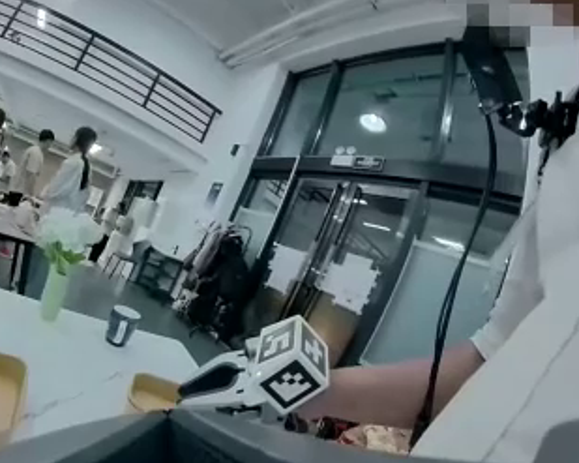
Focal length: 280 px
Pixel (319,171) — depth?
372 centimeters

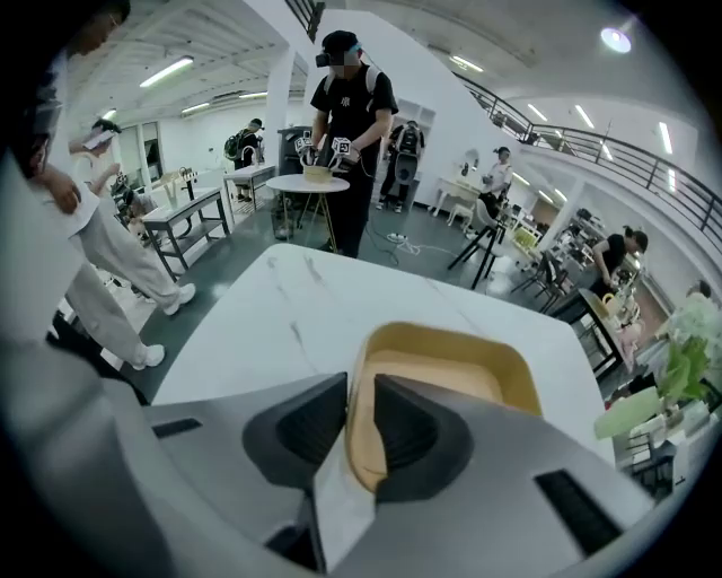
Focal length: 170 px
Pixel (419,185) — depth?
297 centimeters

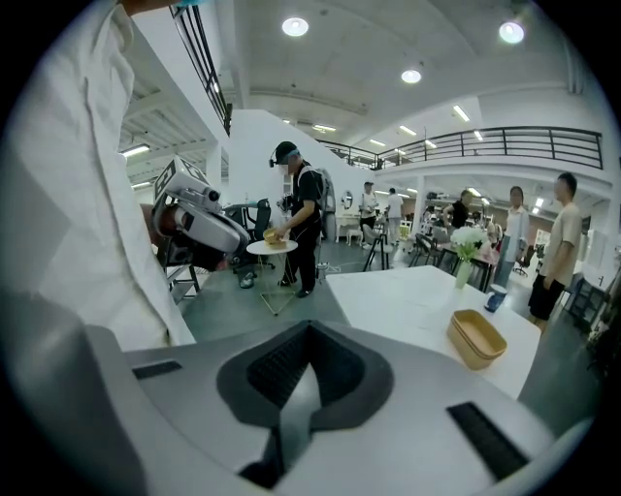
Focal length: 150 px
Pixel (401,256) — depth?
316 centimeters

